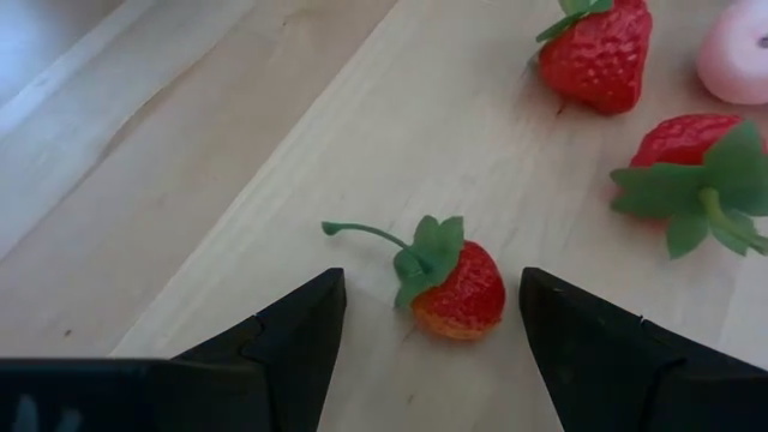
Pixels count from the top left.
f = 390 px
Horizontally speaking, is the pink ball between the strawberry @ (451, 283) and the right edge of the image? Yes.
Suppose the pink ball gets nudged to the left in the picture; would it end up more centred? Yes.
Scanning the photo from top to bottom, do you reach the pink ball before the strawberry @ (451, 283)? Yes.
